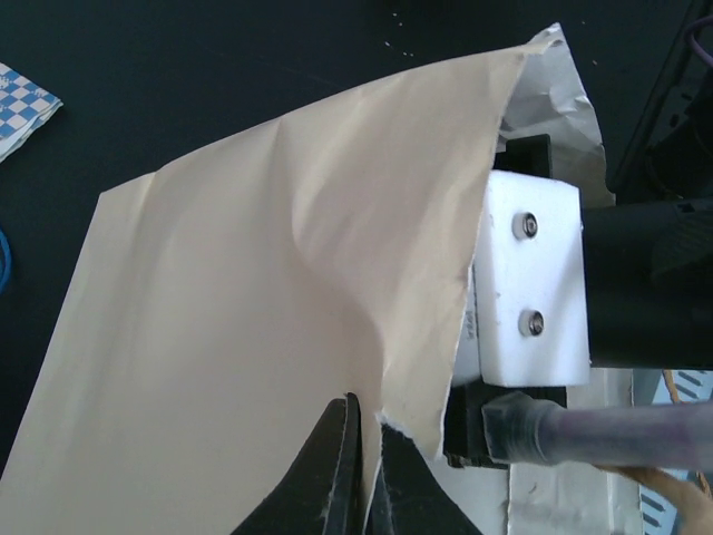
What is the depth value of the surface at (569, 169)? I need it in centimetres. Answer: Approximately 15.0 centimetres.
What is the depth value of the surface at (475, 142)? I need it in centimetres. Answer: Approximately 9.6 centimetres.
What is the depth value of the surface at (54, 256)? I need it in centimetres. Answer: Approximately 34.1 centimetres.
What is the depth value of the surface at (325, 157)? I need it in centimetres. Answer: Approximately 13.4 centimetres.
What is the depth value of the paper bag at (246, 313)? I need it in centimetres. Answer: Approximately 16.9 centimetres.
